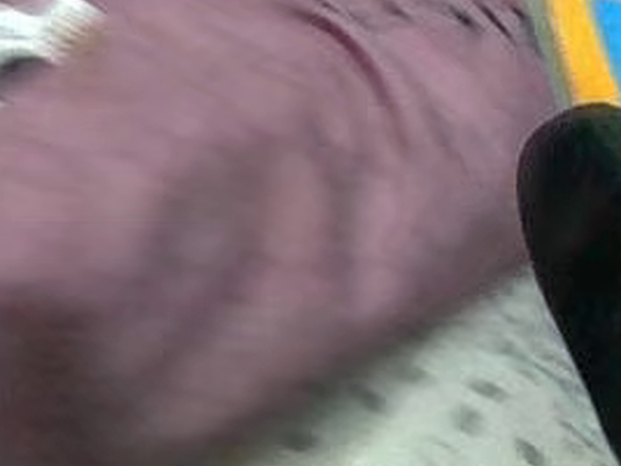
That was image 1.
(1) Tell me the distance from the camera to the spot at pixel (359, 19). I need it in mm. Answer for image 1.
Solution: 255
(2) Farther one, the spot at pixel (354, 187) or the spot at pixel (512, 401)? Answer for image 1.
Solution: spot at pixel (512, 401)
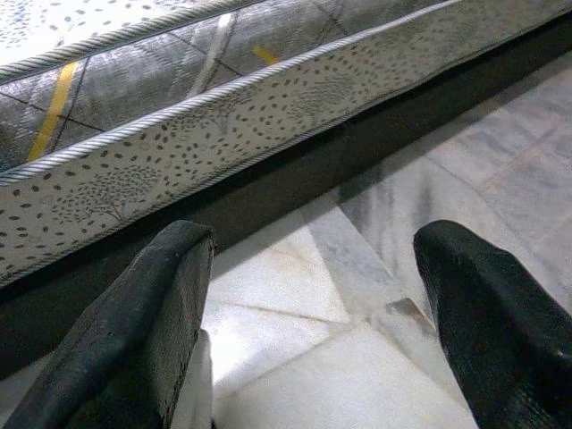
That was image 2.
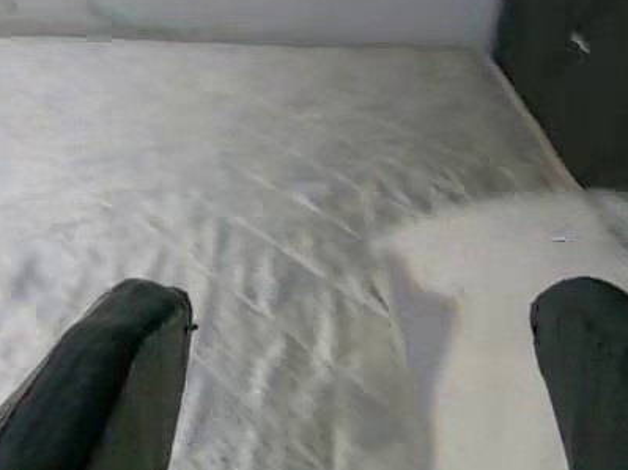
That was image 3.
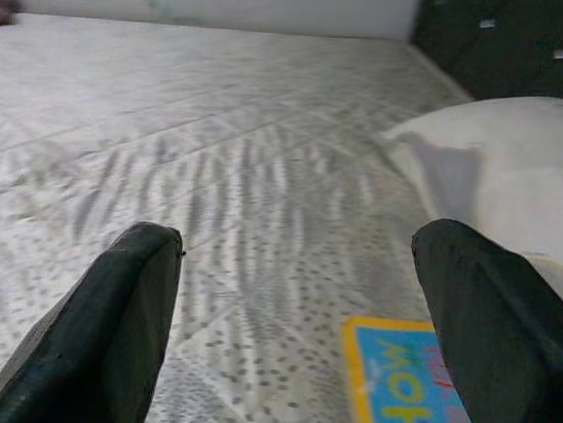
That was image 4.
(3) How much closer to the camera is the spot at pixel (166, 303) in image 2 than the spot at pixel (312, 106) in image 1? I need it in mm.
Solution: 153
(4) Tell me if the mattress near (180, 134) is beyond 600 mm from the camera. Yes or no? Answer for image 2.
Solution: no
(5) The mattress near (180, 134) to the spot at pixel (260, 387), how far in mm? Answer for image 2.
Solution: 410
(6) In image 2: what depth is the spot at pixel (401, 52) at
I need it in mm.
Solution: 499
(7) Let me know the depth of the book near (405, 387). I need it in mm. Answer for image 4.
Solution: 405
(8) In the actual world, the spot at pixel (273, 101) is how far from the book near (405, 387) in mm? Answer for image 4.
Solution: 669
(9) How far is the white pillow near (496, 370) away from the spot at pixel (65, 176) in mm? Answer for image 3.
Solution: 682
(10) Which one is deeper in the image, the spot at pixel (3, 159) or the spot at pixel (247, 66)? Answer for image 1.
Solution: spot at pixel (247, 66)
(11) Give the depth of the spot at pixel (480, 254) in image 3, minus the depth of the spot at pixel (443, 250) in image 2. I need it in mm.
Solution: 479
